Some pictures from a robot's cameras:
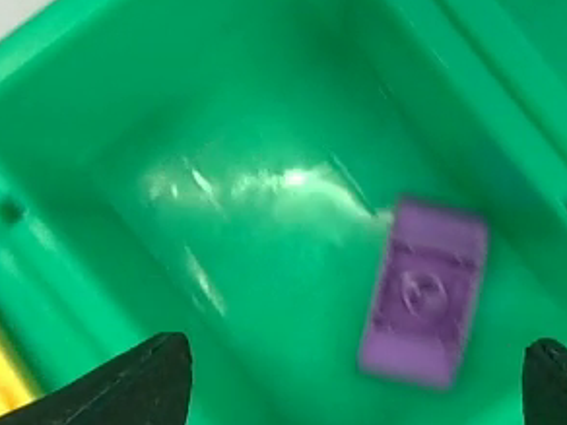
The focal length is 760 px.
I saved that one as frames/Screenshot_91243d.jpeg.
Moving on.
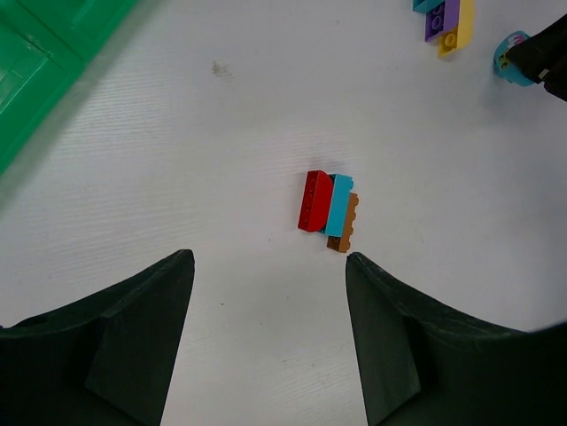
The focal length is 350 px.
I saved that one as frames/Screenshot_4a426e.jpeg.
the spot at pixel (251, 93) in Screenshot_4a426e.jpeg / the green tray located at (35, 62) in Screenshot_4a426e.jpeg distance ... 181 millimeters
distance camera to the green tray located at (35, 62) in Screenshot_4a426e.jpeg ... 261 millimeters
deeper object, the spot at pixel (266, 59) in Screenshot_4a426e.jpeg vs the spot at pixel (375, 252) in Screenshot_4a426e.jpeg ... the spot at pixel (375, 252) in Screenshot_4a426e.jpeg
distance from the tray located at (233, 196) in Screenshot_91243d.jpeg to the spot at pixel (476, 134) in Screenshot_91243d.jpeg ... 98 millimeters
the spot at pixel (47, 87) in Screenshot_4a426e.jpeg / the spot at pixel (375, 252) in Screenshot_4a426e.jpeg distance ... 354 millimeters
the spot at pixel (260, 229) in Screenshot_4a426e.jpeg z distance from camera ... 365 millimeters
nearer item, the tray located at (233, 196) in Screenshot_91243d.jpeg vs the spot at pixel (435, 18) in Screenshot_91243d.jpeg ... the spot at pixel (435, 18) in Screenshot_91243d.jpeg
